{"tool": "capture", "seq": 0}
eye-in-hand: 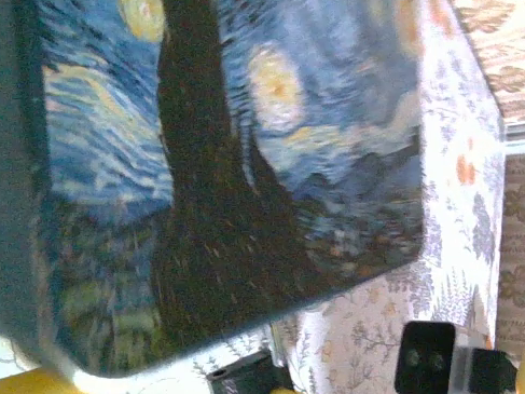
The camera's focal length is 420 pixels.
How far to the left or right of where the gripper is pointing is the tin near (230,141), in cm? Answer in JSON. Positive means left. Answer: {"left_cm": 2.1}
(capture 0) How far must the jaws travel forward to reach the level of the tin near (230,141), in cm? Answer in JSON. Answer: {"estimate_cm": 3.2}
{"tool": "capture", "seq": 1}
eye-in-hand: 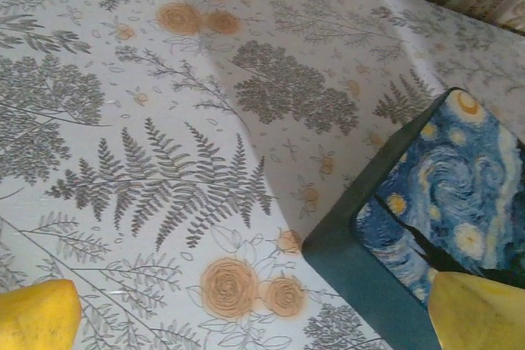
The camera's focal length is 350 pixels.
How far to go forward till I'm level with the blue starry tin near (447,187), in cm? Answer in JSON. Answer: {"estimate_cm": 13.3}
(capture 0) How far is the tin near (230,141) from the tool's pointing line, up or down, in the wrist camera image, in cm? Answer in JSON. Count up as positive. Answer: {"up_cm": 4.3}
